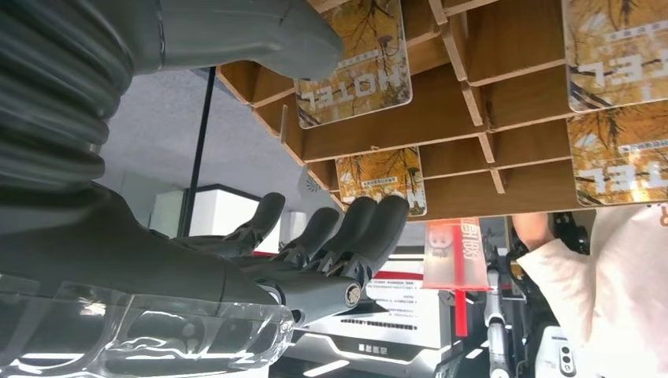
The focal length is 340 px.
Of the spot at column 235, row 83 and the spot at column 359, row 20, which has the smaller depth? The spot at column 359, row 20.
Of the spot at column 621, row 158 and the spot at column 511, row 290, which has the smaller depth? The spot at column 621, row 158.
Less than 10 inches from the camera: is that where the spot at column 507, row 124 is? Yes.
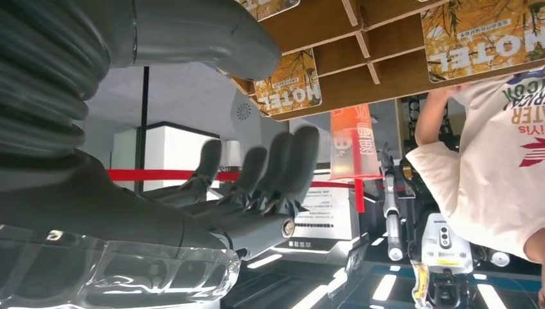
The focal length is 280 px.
Of the spot at column 491, row 93 and the spot at column 391, row 229, which has the smaller depth? The spot at column 491, row 93.
Of the spot at column 351, row 153 and the spot at column 395, row 43, which has the smaller depth? The spot at column 395, row 43.
Less than 4 inches from the camera: is that where the spot at column 520, row 22 is? No.
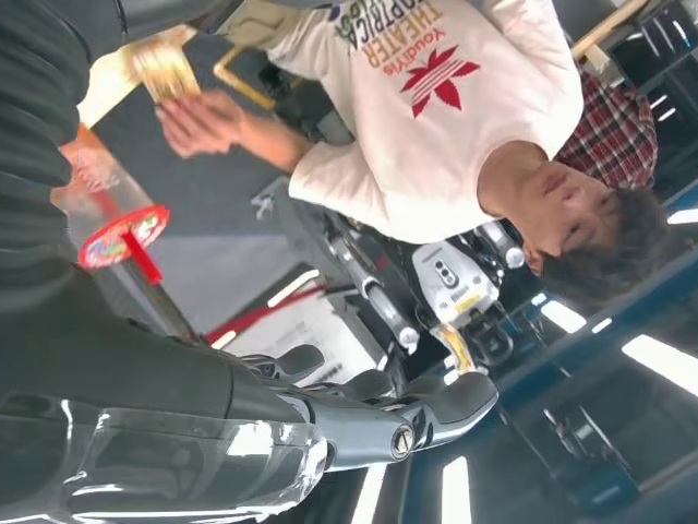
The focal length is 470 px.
Of the spot at column 305, row 168 and the spot at column 413, row 336, which has the smaller depth? The spot at column 305, row 168.
Of the spot at column 97, row 162 and the spot at column 476, row 335, which has the smaller depth? The spot at column 97, row 162.
Less than 100 inches from the camera: is that where the spot at column 449, row 319 is? Yes.
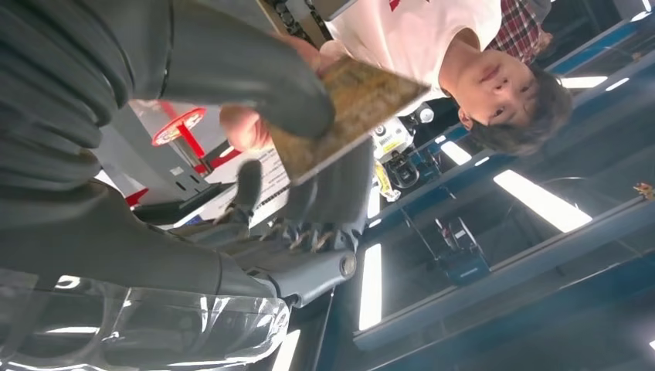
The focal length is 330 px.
Less than 200 inches from the camera: is that where the spot at column 388, row 138 is? Yes.
